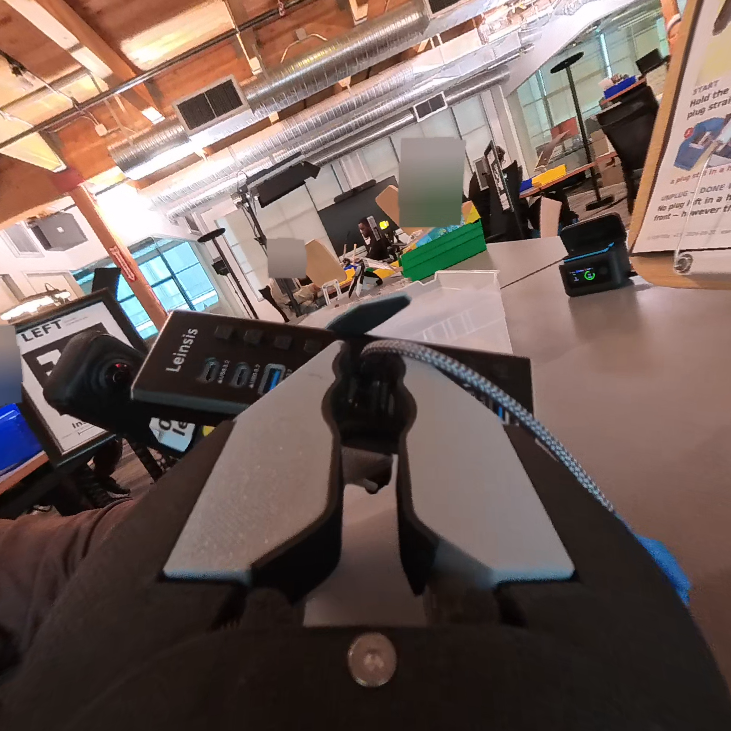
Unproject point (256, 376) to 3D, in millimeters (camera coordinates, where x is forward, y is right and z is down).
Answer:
(163, -44, 5)

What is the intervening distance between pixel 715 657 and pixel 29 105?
18.960ft

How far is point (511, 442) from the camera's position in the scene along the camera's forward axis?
8.9cm

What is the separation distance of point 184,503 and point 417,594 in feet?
0.595

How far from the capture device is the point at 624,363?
1.168ft

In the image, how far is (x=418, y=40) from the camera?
4450 millimetres

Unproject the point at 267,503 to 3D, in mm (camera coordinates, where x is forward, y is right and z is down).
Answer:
(74, -18, 26)

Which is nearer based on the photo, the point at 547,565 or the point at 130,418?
the point at 547,565

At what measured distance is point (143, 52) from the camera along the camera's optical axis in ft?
13.685

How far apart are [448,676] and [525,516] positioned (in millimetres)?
33

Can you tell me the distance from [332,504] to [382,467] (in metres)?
0.075

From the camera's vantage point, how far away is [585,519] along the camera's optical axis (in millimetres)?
71

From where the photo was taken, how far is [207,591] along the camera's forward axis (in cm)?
6.0

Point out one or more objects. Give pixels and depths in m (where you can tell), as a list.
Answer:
- grey table [669,422]: 0.265 m
- black plug [366,396]: 0.160 m
- braided grey cable [500,395]

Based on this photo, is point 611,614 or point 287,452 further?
point 287,452

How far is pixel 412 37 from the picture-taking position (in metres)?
4.400

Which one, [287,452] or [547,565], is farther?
[287,452]

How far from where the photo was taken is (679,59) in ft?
0.969
